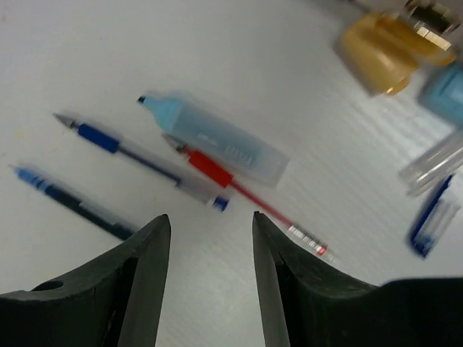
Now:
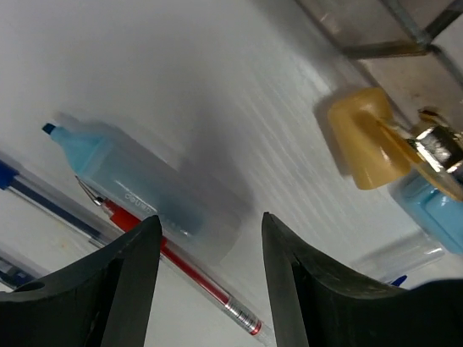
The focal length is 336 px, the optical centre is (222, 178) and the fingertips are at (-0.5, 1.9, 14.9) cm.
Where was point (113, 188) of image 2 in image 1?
[188, 137]
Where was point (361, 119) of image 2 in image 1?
[364, 34]
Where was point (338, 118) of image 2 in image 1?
[349, 39]
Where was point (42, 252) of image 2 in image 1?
[140, 205]
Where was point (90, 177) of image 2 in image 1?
[171, 132]
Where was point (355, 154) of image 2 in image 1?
[366, 62]
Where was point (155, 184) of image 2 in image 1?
[218, 129]
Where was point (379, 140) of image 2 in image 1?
[381, 43]
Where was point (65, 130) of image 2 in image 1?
[152, 99]
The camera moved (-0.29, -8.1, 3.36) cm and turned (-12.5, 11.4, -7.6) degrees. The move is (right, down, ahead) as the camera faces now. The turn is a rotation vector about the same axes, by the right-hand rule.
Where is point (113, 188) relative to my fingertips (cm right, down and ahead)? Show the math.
Same point in image 1: (188, 137)
Lens distortion: small
Corrected for the turn = (188, 137) rotated by (12.5, -11.4, 7.6) degrees = (126, 46)
Disparity in y = 46 - 188 = -142 px
Pixels from centre = 46 - 178 = -132 px
Depth = (focal length · move down - pixels from centre · move ahead) / disparity = (336 · (-8.1) - (-132) · 3.36) / (-142) = (-2721.6 - (-443.52)) / (-142) = -2278.08 / (-142) = 16.0 cm
Right of the camera = (x - centre x) · depth / focal length = (113 - 222) · 16.0 / 336 = -5.2 cm
Down from the camera = (y - centre y) · depth / focal length = (188 - 178) · 16.0 / 336 = 0.5 cm
From the fingertips = (right, down, depth) - fingertips = (-5.2, 0.5, 16.0) - (-0.5, 1.9, 14.9) = (-4.7, -1.4, 1.1) cm
Would closing now pinch that exact spot? no
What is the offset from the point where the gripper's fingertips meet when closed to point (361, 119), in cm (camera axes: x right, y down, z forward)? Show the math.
Same point in image 1: (364, 34)
Lens distortion: small
Corrected for the turn = (364, 34) rotated by (12.5, -11.4, 7.6) degrees = (325, -31)
Disparity in y = -31 - 119 = -150 px
Pixels from centre = -31 - 178 = -209 px
Depth = (focal length · move down - pixels from centre · move ahead) / disparity = (336 · (-8.1) - (-209) · 3.36) / (-150) = (-2721.6 - (-702.24)) / (-150) = -2019.36 / (-150) = 13.5 cm
Right of the camera = (x - centre x) · depth / focal length = (361 - 222) · 13.5 / 336 = 5.6 cm
Down from the camera = (y - centre y) · depth / focal length = (119 - 178) · 13.5 / 336 = -2.4 cm
From the fingertips = (right, down, depth) - fingertips = (5.6, -2.4, 13.5) - (-0.5, 1.9, 14.9) = (6.1, -4.3, -1.4) cm
Would closing now pinch that exact spot? no
